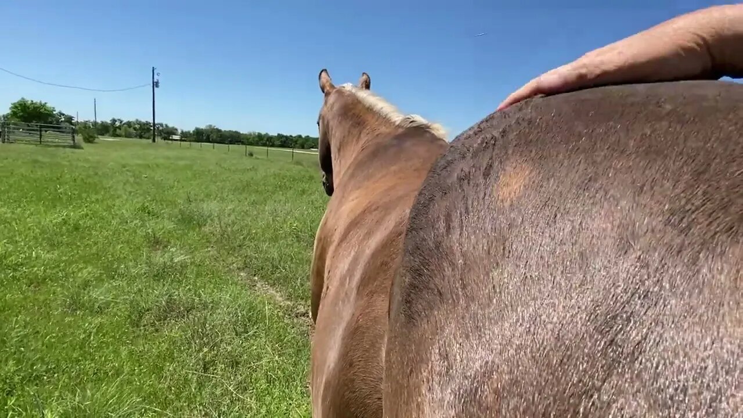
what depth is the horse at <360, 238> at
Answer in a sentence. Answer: It's 212 cm away.
